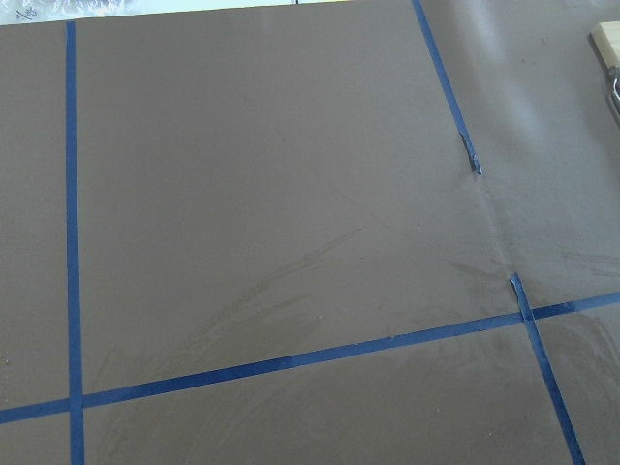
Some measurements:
Prompt: Where along the depth axis is point (143, 389), counting from the camera?
(A) 25 centimeters (B) 11 centimeters (C) 17 centimeters (D) 37 centimeters
Response: (D)

Prompt: is point (319, 418) further away than 30 centimeters from cam
(A) Yes (B) No
Response: (A)

Prompt: ok so point (443, 61) and point (124, 263), which one is further away from the camera in this shot
(A) point (443, 61) (B) point (124, 263)
Response: (A)

Prompt: Distance of point (96, 130) from camera < 96 centimeters?
(A) No (B) Yes
Response: (B)

Prompt: How much distance separates the camera from point (357, 176)?
(A) 124 centimeters (B) 75 centimeters (C) 203 centimeters (D) 46 centimeters
Response: (D)

Prompt: Depth estimate for point (574, 367), please.
(A) 19 centimeters (B) 41 centimeters (C) 9 centimeters
Response: (B)

